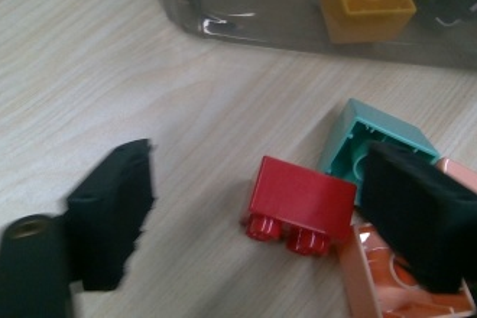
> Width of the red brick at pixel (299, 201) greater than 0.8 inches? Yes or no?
yes
